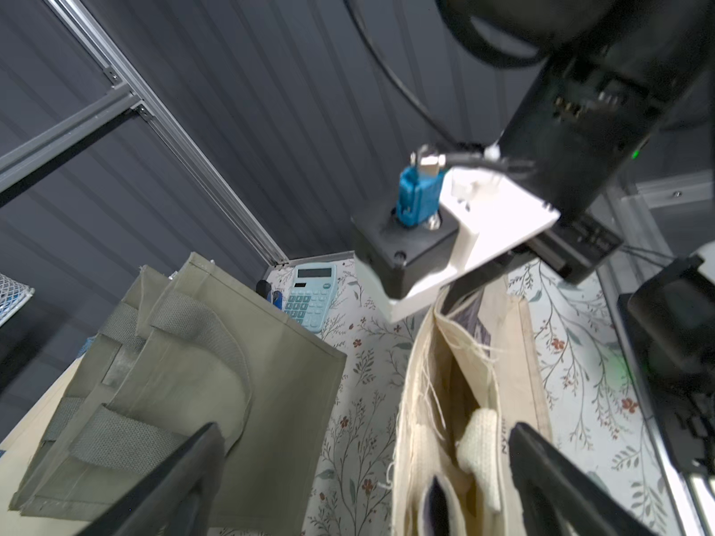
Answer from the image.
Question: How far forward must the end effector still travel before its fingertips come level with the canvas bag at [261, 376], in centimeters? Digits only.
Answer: 23.3

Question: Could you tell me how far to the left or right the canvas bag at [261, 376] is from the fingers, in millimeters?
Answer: left by 137

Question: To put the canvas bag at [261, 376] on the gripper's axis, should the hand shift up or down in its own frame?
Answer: down

